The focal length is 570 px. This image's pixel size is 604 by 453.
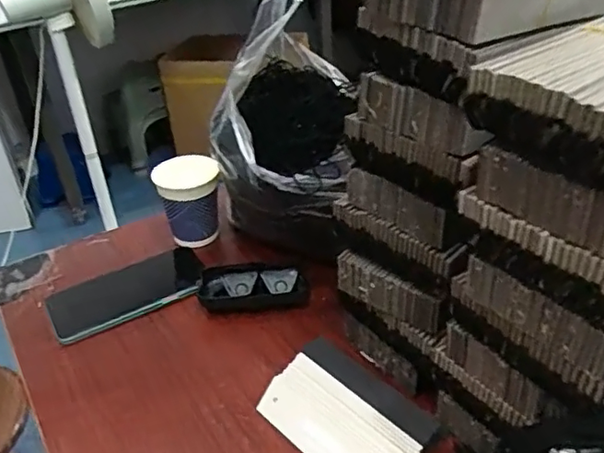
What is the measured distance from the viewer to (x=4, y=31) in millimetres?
1683

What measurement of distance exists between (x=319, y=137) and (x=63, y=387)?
0.324 metres

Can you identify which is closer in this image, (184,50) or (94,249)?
(94,249)

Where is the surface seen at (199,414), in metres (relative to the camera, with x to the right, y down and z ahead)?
(-0.085, 0.156, 0.469)

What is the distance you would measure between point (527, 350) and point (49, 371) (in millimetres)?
400

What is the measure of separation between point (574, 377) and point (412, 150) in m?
0.166

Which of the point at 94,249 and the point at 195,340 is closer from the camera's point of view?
the point at 195,340

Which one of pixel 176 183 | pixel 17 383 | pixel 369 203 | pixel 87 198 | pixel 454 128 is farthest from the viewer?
pixel 87 198

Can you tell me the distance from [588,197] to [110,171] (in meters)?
2.680

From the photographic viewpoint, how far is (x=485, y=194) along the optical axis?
32.0 centimetres

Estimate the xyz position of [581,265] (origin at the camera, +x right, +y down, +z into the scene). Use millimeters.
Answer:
(136, 19, 286)

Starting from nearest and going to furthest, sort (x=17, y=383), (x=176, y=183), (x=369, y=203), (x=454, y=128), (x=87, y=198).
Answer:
1. (x=454, y=128)
2. (x=369, y=203)
3. (x=176, y=183)
4. (x=17, y=383)
5. (x=87, y=198)

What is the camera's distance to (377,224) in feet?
1.426

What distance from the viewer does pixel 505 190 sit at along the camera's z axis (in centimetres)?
30.8

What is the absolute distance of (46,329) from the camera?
1.819ft

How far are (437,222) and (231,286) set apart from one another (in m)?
0.260

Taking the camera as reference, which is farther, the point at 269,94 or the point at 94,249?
the point at 94,249

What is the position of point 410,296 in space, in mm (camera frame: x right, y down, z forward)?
(81, 53, 434)

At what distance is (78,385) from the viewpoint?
0.494 metres

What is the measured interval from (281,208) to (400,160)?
18.6cm

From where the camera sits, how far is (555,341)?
1.043 feet

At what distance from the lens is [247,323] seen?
21.64 inches

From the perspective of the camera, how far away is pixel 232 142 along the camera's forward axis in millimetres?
559
